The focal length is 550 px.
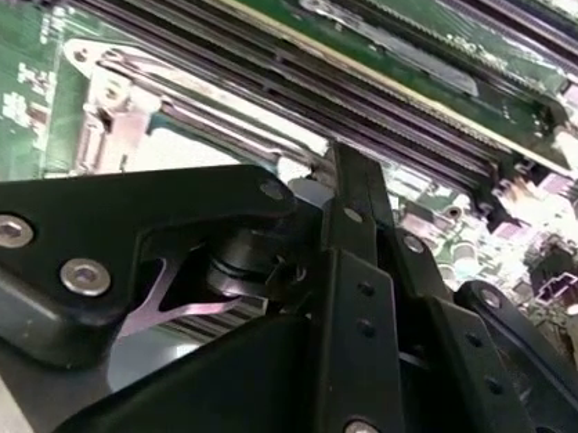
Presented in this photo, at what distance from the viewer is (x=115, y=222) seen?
8.4 cm

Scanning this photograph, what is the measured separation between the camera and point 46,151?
0.633 feet

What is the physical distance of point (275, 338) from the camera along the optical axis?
0.083 m

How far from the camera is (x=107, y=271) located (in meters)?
0.075

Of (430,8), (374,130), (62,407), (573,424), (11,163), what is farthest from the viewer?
(11,163)

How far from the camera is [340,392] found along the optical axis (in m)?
0.068

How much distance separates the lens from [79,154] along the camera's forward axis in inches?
7.22

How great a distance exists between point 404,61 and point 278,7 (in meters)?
0.032

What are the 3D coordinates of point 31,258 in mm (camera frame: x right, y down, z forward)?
(-33, 5, 71)

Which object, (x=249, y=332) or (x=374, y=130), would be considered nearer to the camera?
(x=249, y=332)

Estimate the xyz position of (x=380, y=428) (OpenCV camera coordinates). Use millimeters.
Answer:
(11, 25, 65)

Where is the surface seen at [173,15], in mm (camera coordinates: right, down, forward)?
(-32, -55, 150)

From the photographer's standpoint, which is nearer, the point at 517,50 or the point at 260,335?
the point at 260,335

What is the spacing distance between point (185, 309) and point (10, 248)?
0.040 metres

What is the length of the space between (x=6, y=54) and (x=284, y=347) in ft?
0.467

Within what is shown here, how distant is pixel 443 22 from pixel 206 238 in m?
0.086

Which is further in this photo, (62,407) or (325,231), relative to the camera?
(325,231)

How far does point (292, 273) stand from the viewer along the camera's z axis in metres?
0.109

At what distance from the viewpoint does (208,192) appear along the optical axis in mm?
102

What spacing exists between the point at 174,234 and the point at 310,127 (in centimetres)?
8.3

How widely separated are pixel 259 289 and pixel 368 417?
0.167ft

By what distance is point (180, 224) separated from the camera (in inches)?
3.62

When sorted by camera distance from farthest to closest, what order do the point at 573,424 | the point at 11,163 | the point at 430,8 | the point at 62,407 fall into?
the point at 11,163 → the point at 430,8 → the point at 573,424 → the point at 62,407
